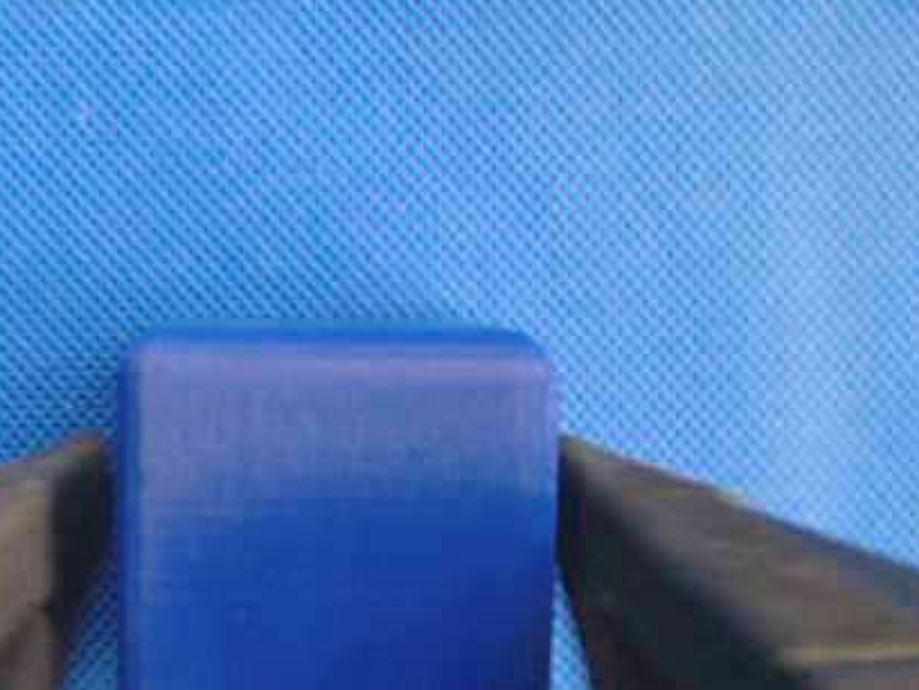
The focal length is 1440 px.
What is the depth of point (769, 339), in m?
0.170
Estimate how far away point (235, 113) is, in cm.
16.4
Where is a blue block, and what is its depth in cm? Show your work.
Position in the image: (336, 492)
Endpoints: (122, 541), (552, 541)
Apparent size = 552 - 122 = 430 px
Actual size ≈ 4.0 cm
Distance from the camera = focal length * actual size / apparent size = 1440 * 4.0 / 430 = 13.4 cm
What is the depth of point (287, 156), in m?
0.165
